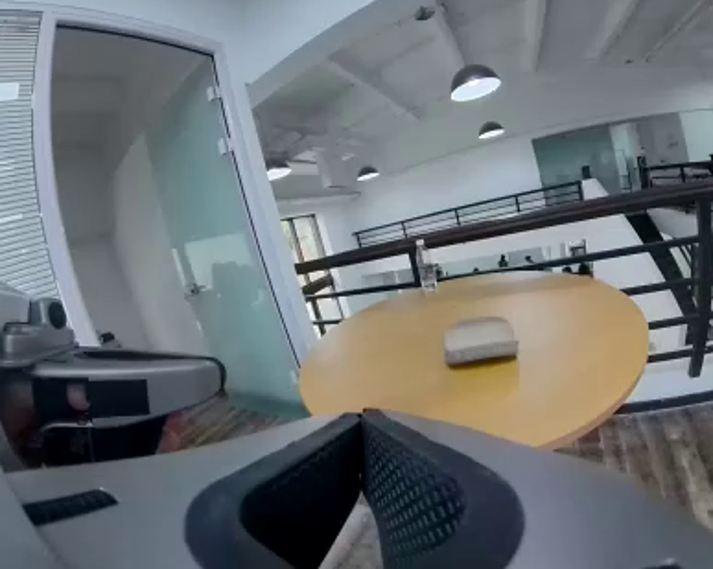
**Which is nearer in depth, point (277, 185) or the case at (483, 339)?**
Should be the case at (483, 339).

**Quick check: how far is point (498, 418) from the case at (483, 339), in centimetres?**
Best guess: 20.8 centimetres.

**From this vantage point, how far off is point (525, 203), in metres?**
Somewhere near 5.418 metres.

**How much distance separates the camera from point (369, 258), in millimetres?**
About 1500 millimetres.

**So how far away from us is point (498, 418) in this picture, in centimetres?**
I'd estimate 41.5 centimetres.

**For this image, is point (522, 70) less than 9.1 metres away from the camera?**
yes

